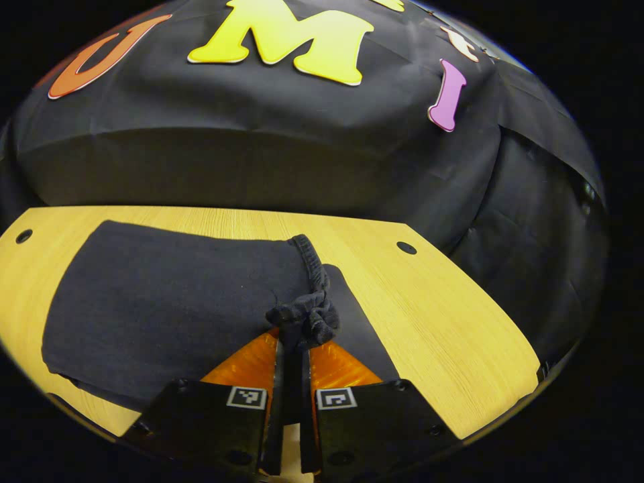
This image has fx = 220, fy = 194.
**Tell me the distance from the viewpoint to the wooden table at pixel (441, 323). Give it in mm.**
About 269mm

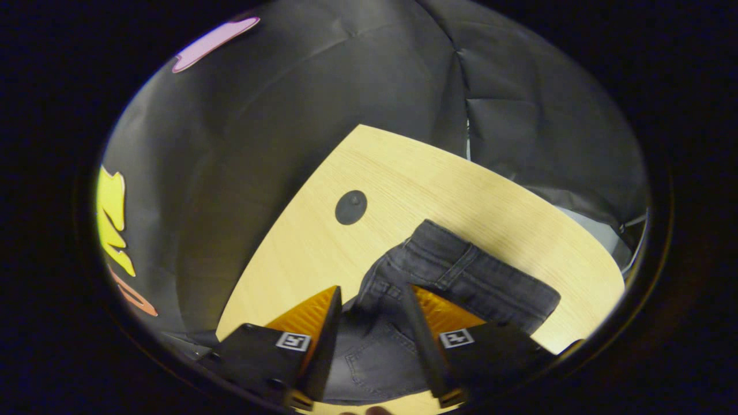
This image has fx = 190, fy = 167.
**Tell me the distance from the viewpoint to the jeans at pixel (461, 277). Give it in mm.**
About 137mm

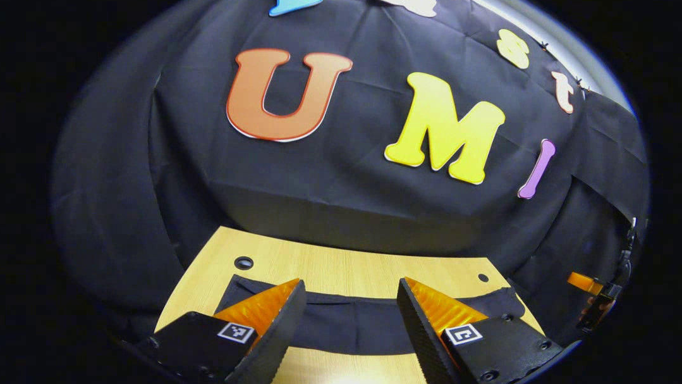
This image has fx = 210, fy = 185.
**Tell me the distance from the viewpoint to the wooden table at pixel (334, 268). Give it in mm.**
About 547mm

